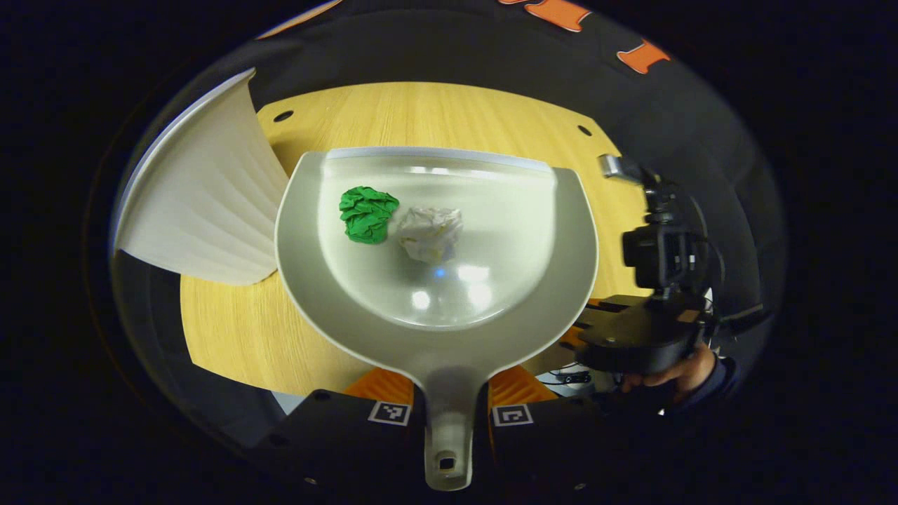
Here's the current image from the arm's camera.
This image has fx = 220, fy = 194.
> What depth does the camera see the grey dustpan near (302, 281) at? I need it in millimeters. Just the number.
108
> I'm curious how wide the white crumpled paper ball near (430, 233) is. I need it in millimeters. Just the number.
41
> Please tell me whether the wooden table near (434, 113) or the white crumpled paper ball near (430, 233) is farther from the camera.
wooden table
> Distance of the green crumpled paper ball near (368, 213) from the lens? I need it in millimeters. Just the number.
139
